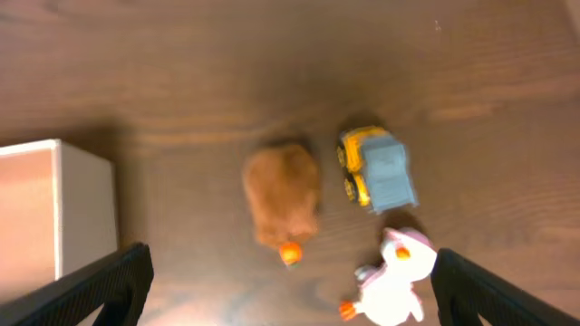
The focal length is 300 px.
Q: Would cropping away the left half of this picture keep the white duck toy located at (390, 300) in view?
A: Yes
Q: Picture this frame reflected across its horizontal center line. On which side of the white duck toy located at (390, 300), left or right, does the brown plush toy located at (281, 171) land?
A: Left
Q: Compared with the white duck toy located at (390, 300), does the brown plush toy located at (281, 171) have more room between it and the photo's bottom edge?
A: Yes
